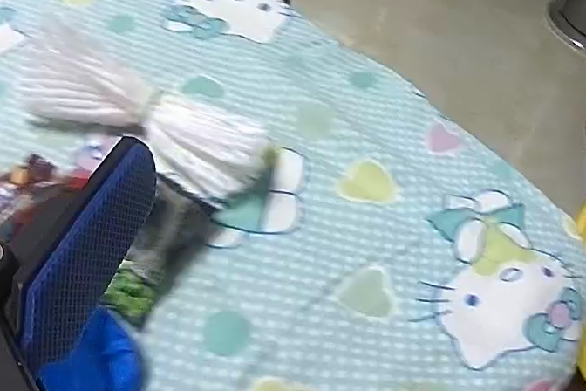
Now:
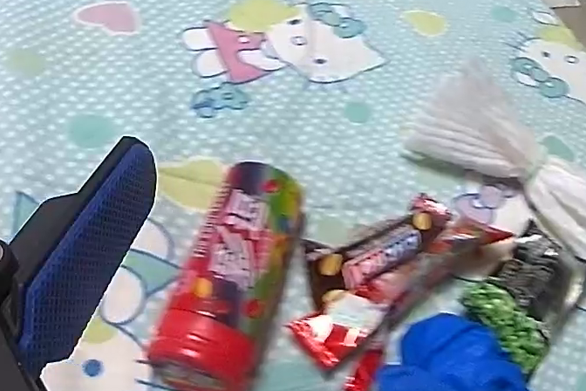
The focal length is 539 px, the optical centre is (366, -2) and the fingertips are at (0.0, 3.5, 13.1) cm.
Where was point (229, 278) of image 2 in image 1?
out of view
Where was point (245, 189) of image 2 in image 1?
out of view
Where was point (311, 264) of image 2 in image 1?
out of view
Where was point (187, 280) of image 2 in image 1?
out of view
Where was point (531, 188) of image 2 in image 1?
[148, 131]
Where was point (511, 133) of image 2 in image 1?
[112, 80]
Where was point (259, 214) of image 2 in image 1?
out of view
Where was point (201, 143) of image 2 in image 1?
out of view
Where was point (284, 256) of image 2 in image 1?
out of view
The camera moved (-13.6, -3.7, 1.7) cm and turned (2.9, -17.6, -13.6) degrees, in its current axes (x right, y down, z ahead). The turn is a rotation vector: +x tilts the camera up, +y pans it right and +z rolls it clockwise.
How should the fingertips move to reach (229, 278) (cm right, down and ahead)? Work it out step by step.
In image 1: out of view, so can't triangulate
Estimated depth ≈ 16.2 cm
Right of the camera ≈ -4.7 cm
Down from the camera ≈ 9.5 cm
Offset = (right, down, depth) − fingertips = (-4.7, 9.5, 16.2) − (0.0, 3.5, 13.1) = (-4.7, 6.0, 3.1) cm
Between the fingers? no
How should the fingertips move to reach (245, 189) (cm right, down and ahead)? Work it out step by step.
In image 1: out of view, so can't triangulate
Estimated depth ≈ 19.8 cm
Right of the camera ≈ -4.7 cm
Down from the camera ≈ 7.5 cm
Offset = (right, down, depth) − fingertips = (-4.7, 7.5, 19.8) − (0.0, 3.5, 13.1) = (-4.7, 4.0, 6.7) cm
Between the fingers? no
